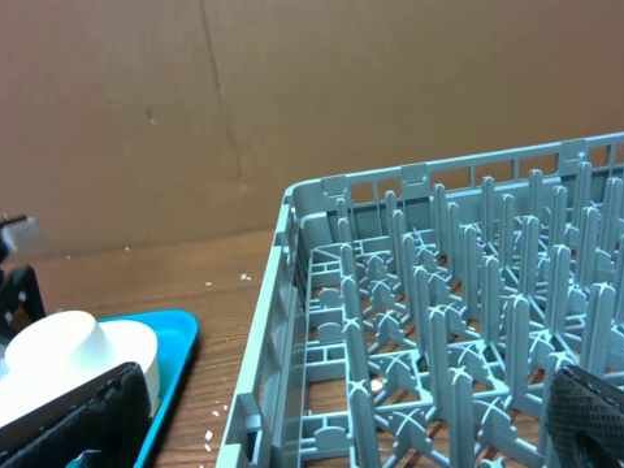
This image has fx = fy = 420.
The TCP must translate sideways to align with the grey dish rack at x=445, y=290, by 9.1 cm to the right.
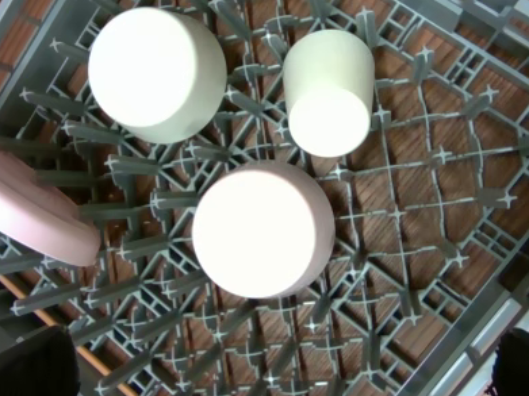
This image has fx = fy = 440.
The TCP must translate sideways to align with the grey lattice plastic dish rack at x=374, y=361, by 7.4 cm to the right.
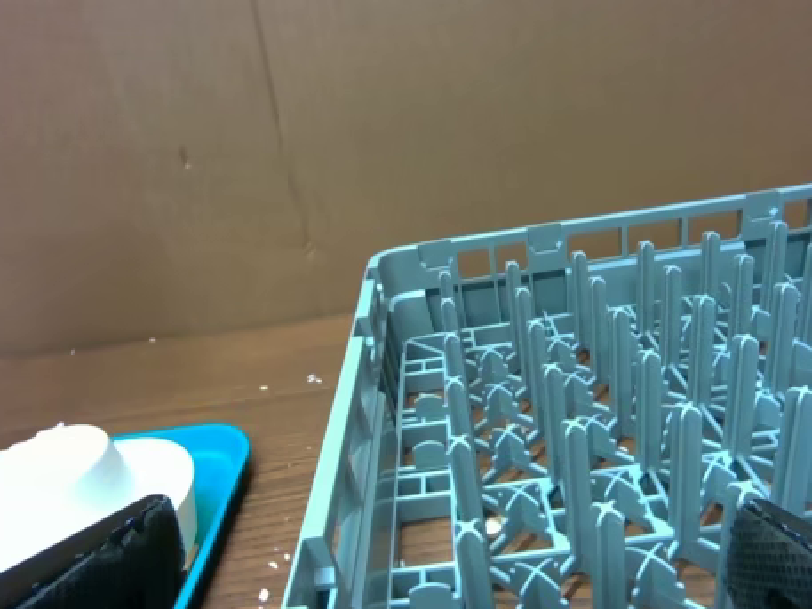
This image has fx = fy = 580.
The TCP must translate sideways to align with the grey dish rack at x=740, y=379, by 15.6 cm to the right.
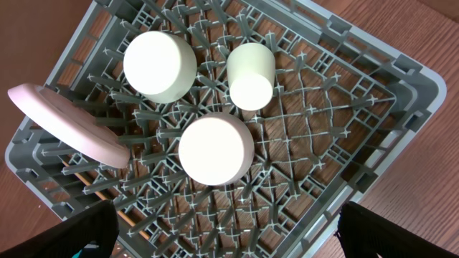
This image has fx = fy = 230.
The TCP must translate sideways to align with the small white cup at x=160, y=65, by 10.5 cm to the left.
